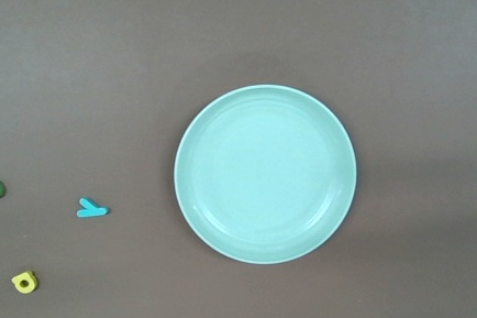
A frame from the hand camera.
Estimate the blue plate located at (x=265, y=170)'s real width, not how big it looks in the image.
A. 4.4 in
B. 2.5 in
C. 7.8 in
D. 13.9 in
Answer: C
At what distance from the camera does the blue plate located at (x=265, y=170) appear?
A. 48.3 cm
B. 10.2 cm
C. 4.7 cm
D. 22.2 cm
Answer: A
